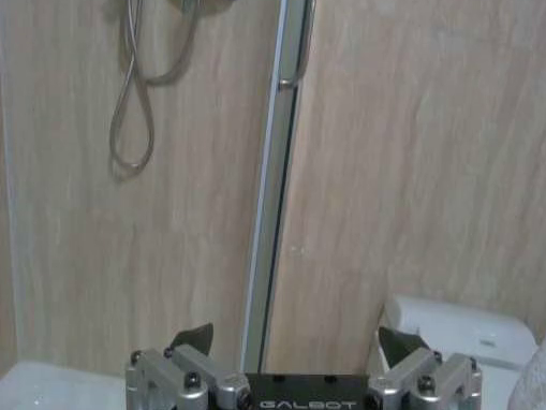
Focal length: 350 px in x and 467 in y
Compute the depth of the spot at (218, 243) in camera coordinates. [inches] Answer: I'd say 45.4in.
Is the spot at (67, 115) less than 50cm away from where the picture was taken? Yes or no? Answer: no
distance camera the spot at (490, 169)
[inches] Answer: Looks like 43.7in.
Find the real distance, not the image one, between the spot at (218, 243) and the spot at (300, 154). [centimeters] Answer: It comes to 34.6cm.
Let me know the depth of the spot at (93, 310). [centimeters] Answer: 120.1cm from the camera.
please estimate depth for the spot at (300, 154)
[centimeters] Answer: Roughly 109.7cm.
